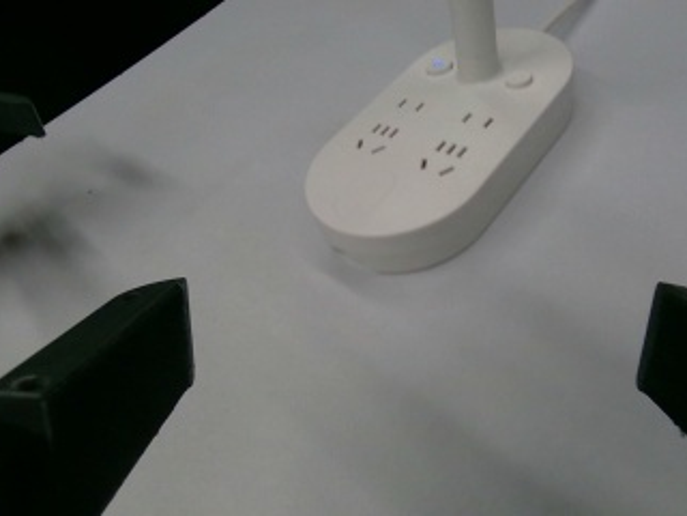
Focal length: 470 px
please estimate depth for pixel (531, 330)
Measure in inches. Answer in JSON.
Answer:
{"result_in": 7.5}
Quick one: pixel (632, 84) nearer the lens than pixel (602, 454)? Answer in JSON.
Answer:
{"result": false}
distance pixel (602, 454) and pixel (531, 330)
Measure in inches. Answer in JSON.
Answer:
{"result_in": 2.1}
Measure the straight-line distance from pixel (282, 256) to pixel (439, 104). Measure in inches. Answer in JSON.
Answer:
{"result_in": 4.8}
